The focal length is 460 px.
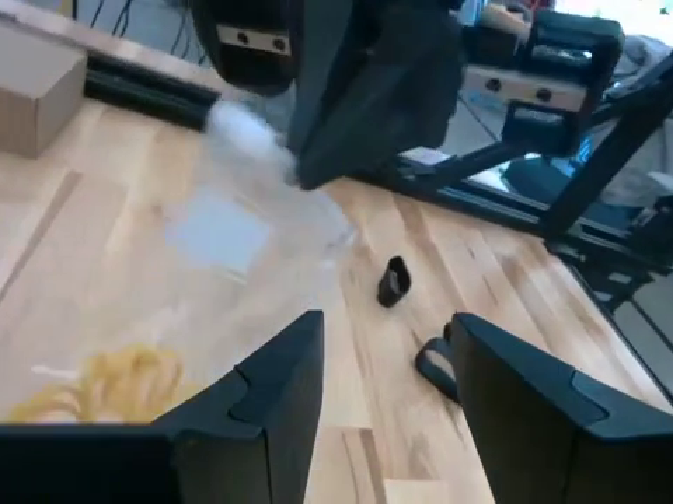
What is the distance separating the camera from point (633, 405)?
0.204 ft

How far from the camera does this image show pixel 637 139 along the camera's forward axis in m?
0.561

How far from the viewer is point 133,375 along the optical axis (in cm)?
24.8

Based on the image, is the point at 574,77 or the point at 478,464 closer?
the point at 574,77

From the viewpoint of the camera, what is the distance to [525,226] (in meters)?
0.636

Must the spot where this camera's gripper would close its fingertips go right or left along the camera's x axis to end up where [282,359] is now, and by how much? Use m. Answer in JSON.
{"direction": "left", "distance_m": 0.022}

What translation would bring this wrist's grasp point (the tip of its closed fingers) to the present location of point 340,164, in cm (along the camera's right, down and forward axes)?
(-1.2, -5.2, 5.6)

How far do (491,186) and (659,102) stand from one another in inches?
8.86

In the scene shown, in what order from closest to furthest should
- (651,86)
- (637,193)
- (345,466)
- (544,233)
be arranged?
1. (345,466)
2. (651,86)
3. (544,233)
4. (637,193)

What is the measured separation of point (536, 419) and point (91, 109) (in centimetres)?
46.6

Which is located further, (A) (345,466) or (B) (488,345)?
(A) (345,466)

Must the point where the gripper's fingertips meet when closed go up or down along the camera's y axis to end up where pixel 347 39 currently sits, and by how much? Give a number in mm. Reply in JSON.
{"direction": "up", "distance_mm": 101}

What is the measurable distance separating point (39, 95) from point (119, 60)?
7.41 inches

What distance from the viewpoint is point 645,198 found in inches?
70.52

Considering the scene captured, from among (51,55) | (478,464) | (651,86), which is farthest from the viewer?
(651,86)

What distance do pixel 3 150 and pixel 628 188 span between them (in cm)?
210.8

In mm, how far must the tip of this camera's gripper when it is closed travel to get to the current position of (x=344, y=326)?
239

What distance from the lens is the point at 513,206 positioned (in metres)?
0.669

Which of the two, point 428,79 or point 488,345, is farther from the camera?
point 428,79

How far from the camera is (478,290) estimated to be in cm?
46.7

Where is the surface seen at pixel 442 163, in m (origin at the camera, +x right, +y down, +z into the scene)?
(0.133, -0.111, 0.567)

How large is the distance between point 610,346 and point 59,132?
58.3cm

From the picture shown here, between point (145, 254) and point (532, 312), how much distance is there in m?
0.384

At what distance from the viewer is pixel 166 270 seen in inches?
12.34

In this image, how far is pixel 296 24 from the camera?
7.31 inches

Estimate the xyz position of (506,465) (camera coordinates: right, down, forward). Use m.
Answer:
(0.029, 0.037, 0.076)

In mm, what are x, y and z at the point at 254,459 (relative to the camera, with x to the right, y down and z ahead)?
(-10, 25, 53)
